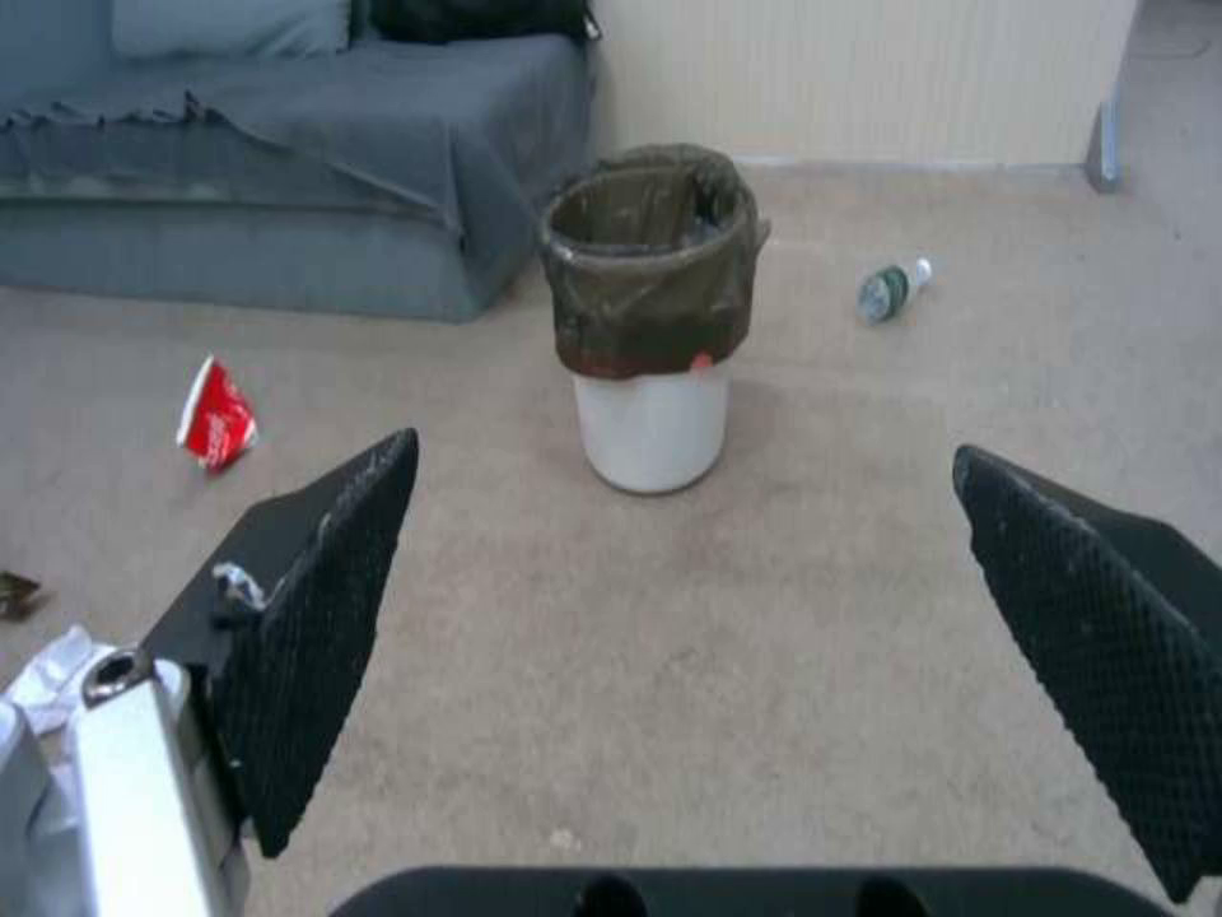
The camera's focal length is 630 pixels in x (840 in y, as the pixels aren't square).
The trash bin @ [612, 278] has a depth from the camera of 65.9 cm.
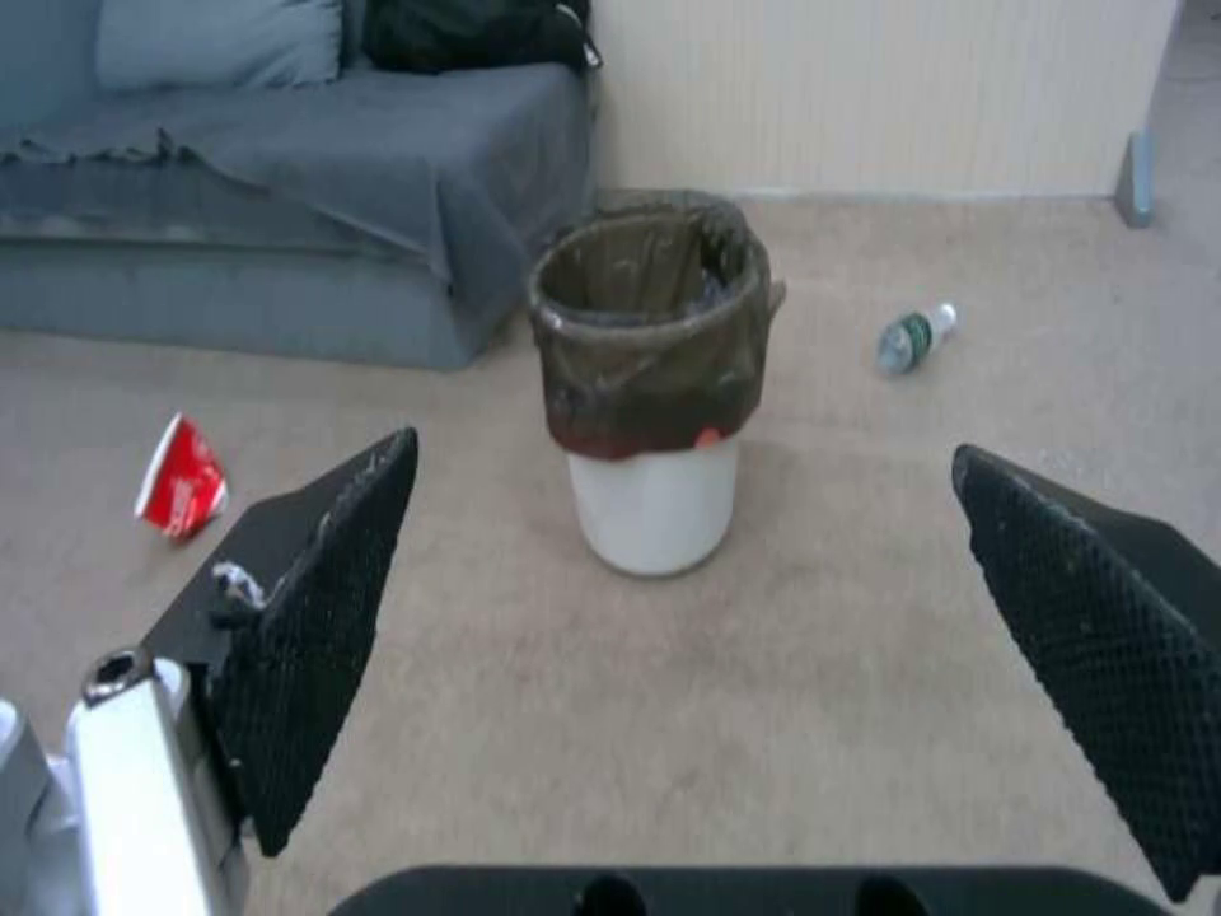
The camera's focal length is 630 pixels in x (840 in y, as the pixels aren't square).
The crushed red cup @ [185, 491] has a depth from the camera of 85.4 cm.
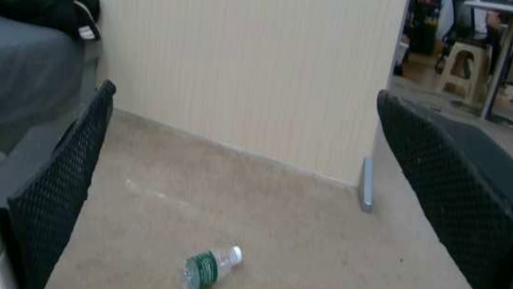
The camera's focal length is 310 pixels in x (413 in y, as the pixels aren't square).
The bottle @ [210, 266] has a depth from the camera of 68.6 cm.
